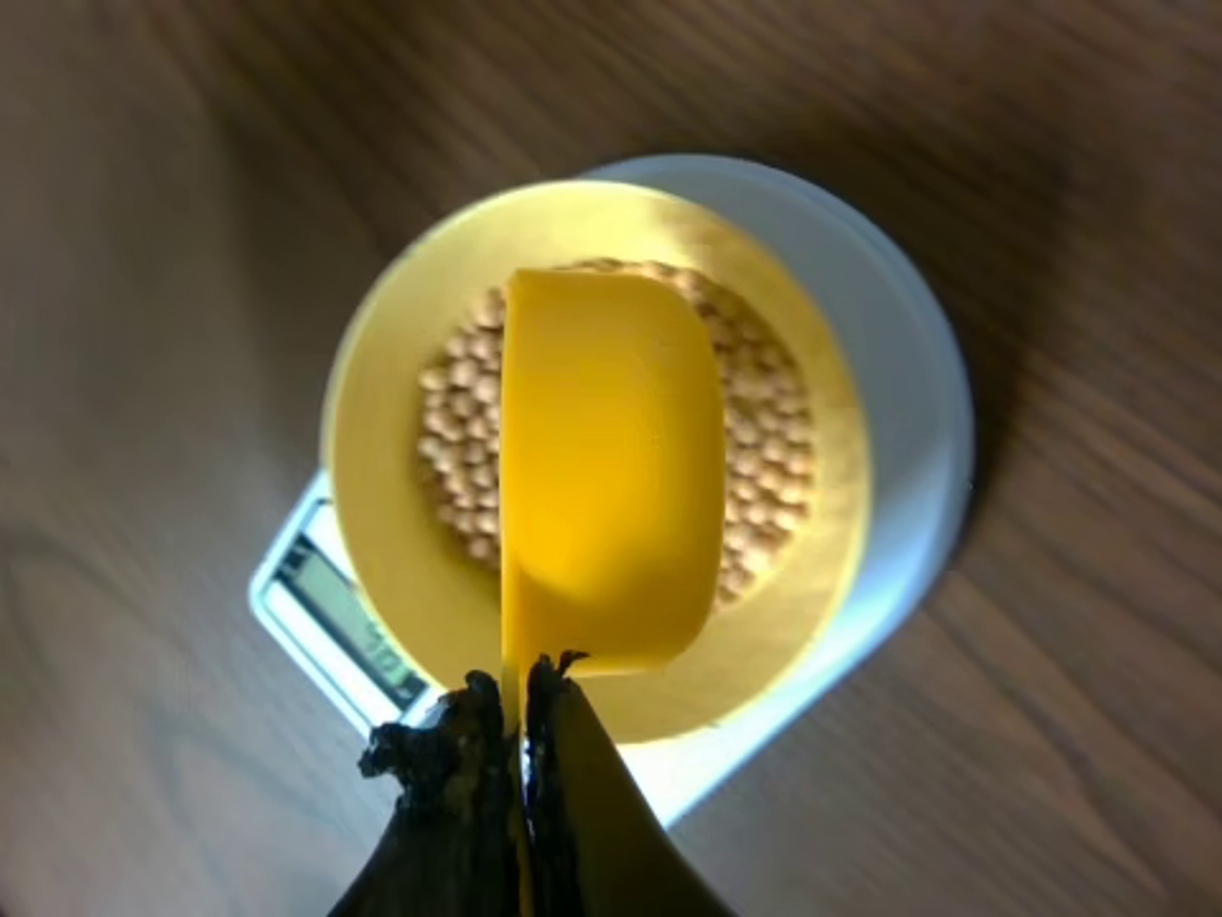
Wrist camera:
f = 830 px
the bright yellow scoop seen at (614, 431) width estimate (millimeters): 32
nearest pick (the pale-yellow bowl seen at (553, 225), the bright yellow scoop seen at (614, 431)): bright yellow scoop
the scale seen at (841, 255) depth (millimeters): 184
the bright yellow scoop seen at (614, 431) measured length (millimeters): 59
